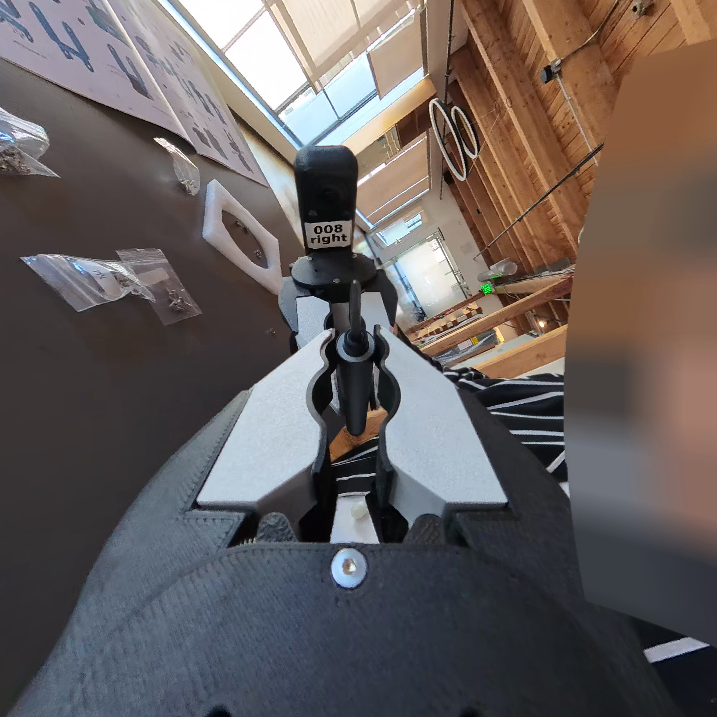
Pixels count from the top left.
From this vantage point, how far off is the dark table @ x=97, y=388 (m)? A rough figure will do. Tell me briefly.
Looks like 0.17 m.
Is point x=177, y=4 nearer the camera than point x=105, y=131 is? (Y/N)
N
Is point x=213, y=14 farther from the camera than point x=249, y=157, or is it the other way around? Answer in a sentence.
Point x=213, y=14 is further.
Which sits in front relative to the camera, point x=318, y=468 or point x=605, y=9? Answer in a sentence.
Point x=318, y=468 sits closer.
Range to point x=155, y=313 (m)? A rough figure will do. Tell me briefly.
0.23 m, roughly.
